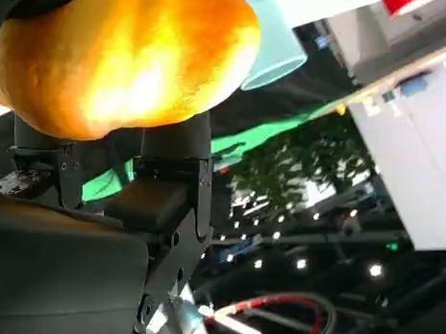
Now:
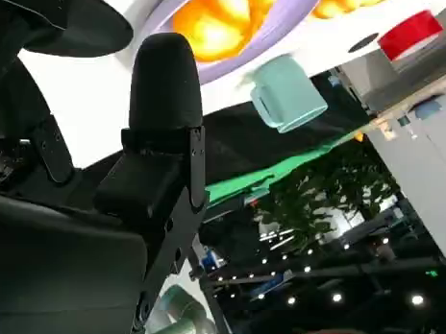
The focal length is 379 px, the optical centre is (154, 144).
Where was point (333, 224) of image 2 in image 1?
[305, 194]
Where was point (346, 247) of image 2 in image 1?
[315, 217]
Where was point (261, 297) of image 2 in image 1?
[230, 258]
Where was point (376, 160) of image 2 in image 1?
[355, 135]
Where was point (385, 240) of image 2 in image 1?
[353, 213]
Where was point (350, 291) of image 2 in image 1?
[314, 258]
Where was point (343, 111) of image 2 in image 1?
[327, 77]
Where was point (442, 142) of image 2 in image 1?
[424, 120]
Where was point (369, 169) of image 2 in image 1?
[347, 143]
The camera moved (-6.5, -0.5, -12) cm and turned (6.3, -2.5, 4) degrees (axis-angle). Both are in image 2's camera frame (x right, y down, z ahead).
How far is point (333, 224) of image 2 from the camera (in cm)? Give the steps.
Same point in image 1: (305, 194)
Lens distortion: small
With the camera's turn undone = (305, 194) rotated by (-6.3, 2.5, -4) degrees = (332, 227)
Shift in y = 227 - 224 = 3 px, too small to triangulate
Depth by eye ~ 401.2 cm
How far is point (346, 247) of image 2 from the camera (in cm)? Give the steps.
Same point in image 1: (315, 217)
Lens distortion: small
With the camera's turn undone = (315, 217) rotated by (-6.3, 2.5, -4) degrees = (346, 251)
Shift in y = 251 - 247 = 4 px, too small to triangulate
Depth by eye ~ 405.0 cm
